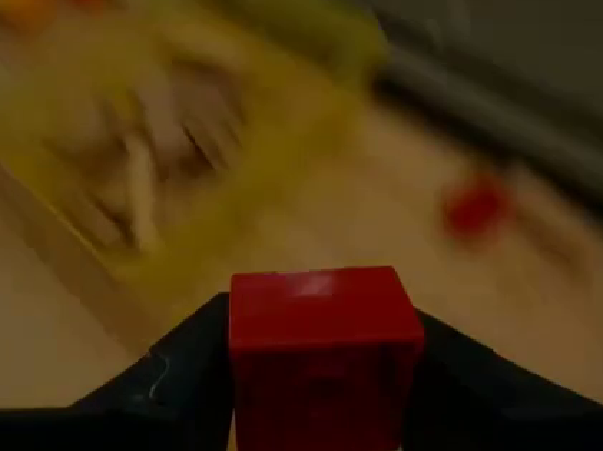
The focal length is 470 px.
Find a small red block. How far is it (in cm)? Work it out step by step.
Location: (325, 328)
Edges: (232, 368), (419, 357)
Apparent size = √((419 − 232)² + (368 − 357)²) = 187 px
True size ≈ 3.2 cm
Depth = focal length × true size / apparent size = 470 × 3.2 / 187 = 8.0 cm
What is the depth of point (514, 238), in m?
0.324
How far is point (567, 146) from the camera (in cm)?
36.9
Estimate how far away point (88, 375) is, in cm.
29.2
